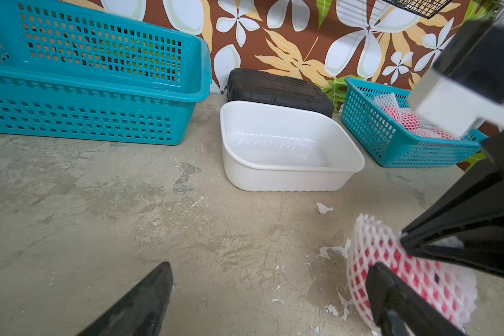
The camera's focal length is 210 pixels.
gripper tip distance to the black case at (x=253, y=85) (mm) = 394
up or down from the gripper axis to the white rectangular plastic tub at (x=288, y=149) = down
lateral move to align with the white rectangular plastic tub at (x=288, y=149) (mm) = right: 34
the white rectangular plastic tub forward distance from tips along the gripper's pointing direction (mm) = 321
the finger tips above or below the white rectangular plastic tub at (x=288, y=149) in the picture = below
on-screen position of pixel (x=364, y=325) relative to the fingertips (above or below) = below
